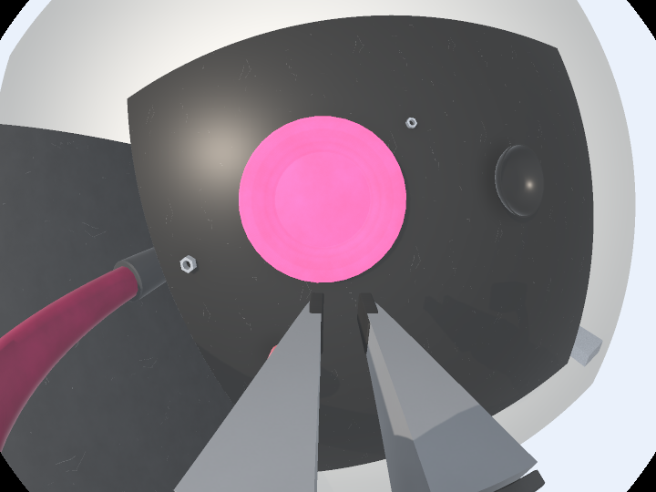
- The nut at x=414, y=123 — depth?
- Approximately 13.7 inches.
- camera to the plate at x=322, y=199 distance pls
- It's roughly 14.5 inches from the lens.
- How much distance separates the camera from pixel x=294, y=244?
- Maybe 14.9 inches.
